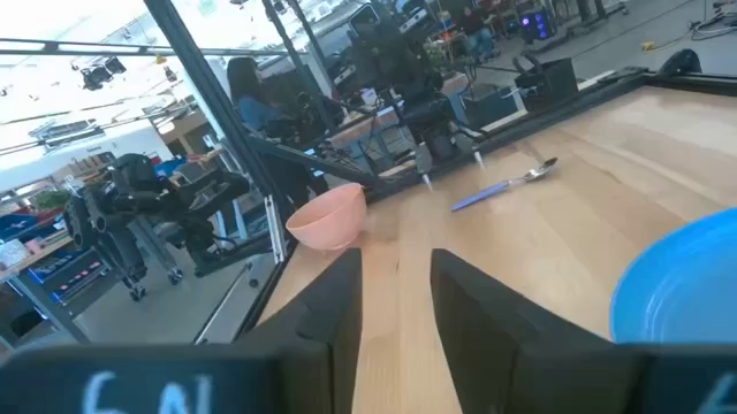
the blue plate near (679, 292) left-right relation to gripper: right
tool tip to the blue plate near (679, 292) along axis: 0.13 m
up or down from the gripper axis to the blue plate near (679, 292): down
